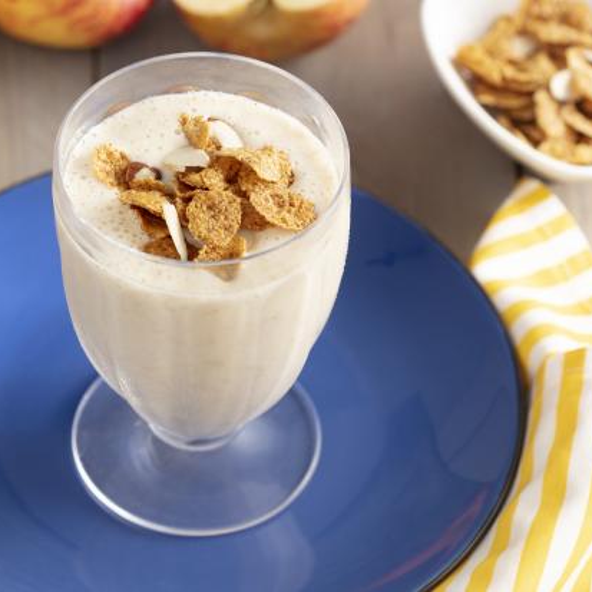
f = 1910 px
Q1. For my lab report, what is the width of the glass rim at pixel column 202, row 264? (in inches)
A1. 3.3 in

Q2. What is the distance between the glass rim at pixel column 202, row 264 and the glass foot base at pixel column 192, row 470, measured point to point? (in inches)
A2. 5.9 in

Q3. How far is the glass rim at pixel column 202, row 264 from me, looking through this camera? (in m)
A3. 0.518 m

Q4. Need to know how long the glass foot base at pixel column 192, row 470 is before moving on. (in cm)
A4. 8.1 cm

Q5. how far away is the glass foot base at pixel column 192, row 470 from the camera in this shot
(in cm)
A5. 65.0 cm

